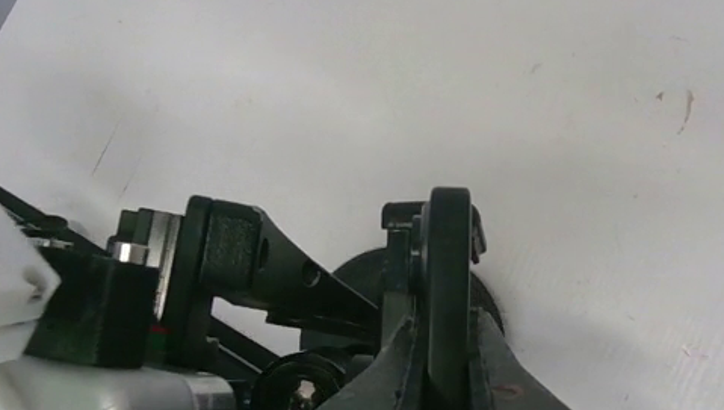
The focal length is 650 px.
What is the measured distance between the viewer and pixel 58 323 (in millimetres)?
186

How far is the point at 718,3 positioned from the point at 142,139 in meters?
0.419

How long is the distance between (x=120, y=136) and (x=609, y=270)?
1.300 feet

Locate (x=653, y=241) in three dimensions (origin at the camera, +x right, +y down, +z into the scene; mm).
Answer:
(154, 18, 331)

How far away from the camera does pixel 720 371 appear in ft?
0.974

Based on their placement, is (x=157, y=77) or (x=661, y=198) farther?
(x=157, y=77)

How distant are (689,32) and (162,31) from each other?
0.406 metres

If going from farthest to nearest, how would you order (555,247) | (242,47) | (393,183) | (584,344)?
1. (242,47)
2. (393,183)
3. (555,247)
4. (584,344)

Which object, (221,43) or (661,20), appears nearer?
(661,20)

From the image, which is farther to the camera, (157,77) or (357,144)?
(157,77)

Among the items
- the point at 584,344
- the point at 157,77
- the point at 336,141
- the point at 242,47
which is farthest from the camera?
the point at 157,77

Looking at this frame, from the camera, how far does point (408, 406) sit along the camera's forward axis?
0.094 metres

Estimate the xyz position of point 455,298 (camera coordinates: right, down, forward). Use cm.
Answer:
(1.6, 1.6, 11.5)

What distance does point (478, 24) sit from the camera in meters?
0.421

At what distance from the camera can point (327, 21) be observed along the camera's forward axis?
18.96 inches

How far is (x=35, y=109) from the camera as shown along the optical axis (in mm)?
609

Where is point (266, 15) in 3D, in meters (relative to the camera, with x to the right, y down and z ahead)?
(-0.072, -0.142, 0.511)

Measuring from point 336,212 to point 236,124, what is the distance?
116mm

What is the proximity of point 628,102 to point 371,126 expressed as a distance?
0.542ft

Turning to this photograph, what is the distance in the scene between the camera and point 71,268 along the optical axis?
188 millimetres

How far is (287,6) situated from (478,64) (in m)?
0.167

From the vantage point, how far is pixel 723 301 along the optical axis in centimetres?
30.6

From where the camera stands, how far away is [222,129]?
49.9 centimetres
